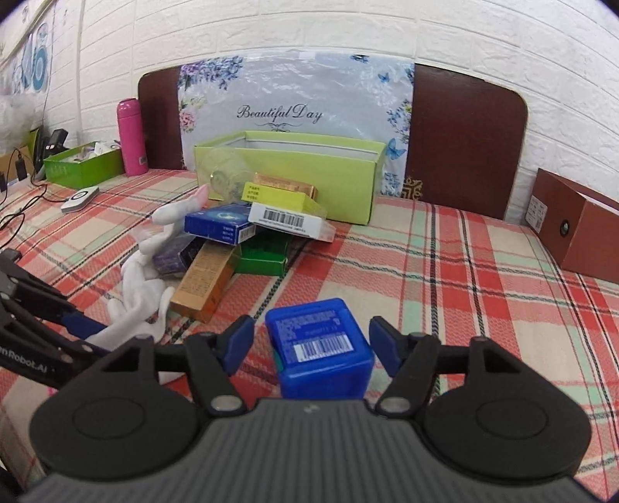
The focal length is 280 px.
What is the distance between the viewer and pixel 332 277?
11.39 inches

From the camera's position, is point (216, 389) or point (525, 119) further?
point (525, 119)

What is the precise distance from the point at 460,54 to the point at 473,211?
28.3 centimetres

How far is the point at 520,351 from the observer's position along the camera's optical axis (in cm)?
20.0

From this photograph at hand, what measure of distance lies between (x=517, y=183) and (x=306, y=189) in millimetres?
393

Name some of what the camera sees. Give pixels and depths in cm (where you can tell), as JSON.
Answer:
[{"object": "pillow", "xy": [294, 112], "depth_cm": 47.7}, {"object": "brown headboard", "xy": [464, 139], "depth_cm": 40.5}, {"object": "open lime-green box", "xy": [294, 174], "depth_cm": 36.5}, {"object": "blue plastic box", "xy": [319, 344], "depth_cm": 13.9}, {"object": "green tray", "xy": [82, 166], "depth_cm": 48.4}, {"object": "brown cardboard box", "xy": [577, 228]}]

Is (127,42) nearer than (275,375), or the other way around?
(275,375)

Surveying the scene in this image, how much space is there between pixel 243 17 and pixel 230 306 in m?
0.55

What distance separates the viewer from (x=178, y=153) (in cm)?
59.7

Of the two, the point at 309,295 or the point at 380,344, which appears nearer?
the point at 380,344

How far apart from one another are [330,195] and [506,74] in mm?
388

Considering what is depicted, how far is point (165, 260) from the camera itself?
251mm

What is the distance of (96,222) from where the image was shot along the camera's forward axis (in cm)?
37.3

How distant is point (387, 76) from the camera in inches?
15.68

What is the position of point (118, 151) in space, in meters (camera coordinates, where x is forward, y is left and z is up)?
(0.576, 0.477, 0.251)

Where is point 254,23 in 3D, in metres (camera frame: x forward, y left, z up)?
(0.426, 0.107, 0.444)

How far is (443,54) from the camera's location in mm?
364

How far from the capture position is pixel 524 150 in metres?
0.39
